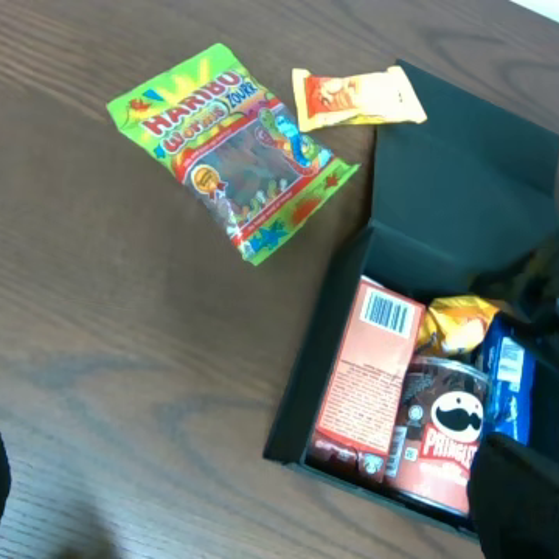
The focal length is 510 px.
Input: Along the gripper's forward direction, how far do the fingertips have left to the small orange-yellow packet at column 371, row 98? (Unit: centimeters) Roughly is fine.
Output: 43 centimeters.
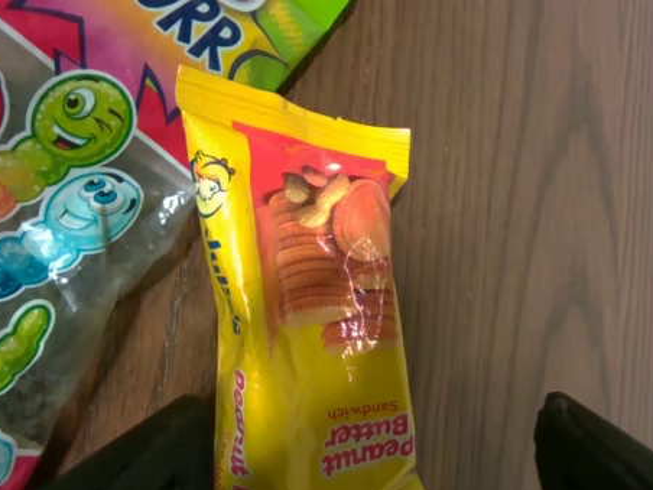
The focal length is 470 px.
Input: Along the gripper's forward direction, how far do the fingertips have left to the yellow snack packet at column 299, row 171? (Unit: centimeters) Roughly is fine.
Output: 3 centimeters.
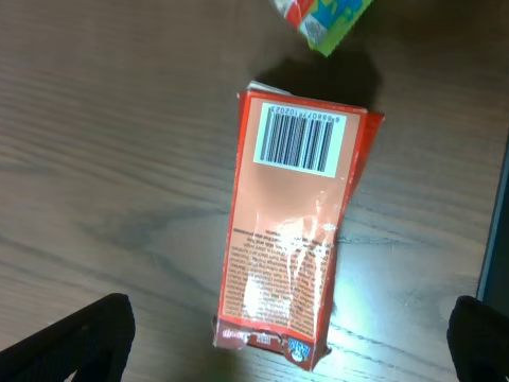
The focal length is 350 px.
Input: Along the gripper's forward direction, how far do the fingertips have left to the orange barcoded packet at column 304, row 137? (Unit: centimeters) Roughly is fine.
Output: 8 centimeters.
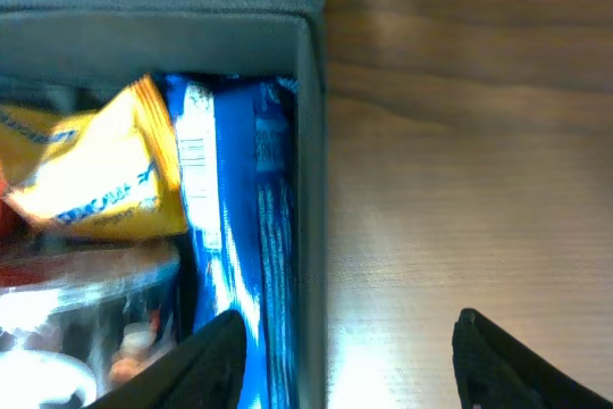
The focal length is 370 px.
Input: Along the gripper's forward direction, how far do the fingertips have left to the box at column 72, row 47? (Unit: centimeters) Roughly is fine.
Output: 7 centimeters.
